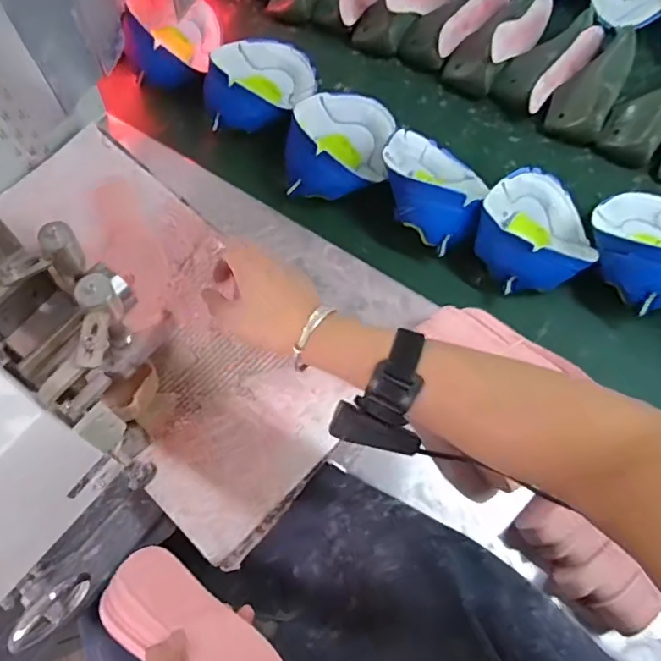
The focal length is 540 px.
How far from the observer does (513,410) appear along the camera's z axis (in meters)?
0.408

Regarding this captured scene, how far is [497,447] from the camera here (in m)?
0.419

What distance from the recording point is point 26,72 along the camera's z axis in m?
0.632

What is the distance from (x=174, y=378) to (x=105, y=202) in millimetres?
220

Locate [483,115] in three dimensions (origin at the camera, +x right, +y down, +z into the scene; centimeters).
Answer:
(21.5, -31.7, 88.3)

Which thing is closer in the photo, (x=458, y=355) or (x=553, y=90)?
(x=458, y=355)

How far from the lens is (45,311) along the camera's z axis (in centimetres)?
55.2

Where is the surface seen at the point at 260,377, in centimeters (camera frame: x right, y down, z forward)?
(-9.0, 5.9, 63.7)

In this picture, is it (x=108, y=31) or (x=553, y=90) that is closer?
(x=108, y=31)

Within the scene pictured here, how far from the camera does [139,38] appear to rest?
797mm

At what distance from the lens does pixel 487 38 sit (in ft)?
2.866

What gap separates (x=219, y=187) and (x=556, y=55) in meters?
0.511

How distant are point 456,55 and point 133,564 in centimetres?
84.8

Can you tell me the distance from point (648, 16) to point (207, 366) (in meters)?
0.883

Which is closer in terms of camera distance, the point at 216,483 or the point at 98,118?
the point at 216,483

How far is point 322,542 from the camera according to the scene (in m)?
0.573

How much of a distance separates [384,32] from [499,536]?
74.2cm

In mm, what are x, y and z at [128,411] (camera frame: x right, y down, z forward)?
(-224, 90, 552)

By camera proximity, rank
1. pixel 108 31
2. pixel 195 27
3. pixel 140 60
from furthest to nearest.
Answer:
pixel 195 27 → pixel 140 60 → pixel 108 31

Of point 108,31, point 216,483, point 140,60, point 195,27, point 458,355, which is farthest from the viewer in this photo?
point 195,27

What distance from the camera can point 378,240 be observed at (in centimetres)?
77.0

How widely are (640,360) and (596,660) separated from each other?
1.314 feet

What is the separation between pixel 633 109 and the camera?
0.850m
